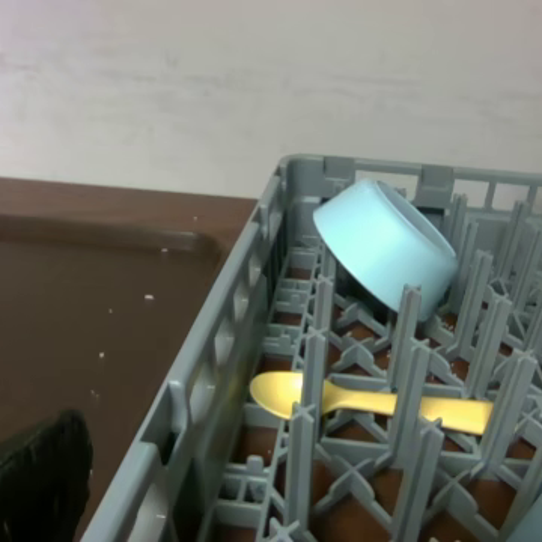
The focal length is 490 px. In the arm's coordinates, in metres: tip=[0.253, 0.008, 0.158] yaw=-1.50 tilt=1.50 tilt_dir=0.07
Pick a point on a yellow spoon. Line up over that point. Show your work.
Yellow spoon: at (276, 384)
Going straight down, the gripper lands: below the picture
Gap right in the picture: about -0.024 m
Gap up in the picture: about 0.161 m
Picture right, in the arm's axes = (cos(yaw), sin(yaw)) = (cos(-1.50), sin(-1.50)) = (0.071, -0.997)
Picture up, in the arm's axes = (-sin(yaw), cos(yaw)) = (0.997, 0.071)
Move = gap right * picture right + gap up * picture up = -0.024 * (0.071, -0.997) + 0.161 * (0.997, 0.071) = (0.159, 0.035) m
Target = tip + move = (0.253, 0.008) + (0.159, 0.035) = (0.412, 0.043) m
Distance to move = sqrt(0.159^2 + 0.035^2) = 0.163 m
Lined up before the move (within 0.02 m)? 0.163 >= 0.02, so no
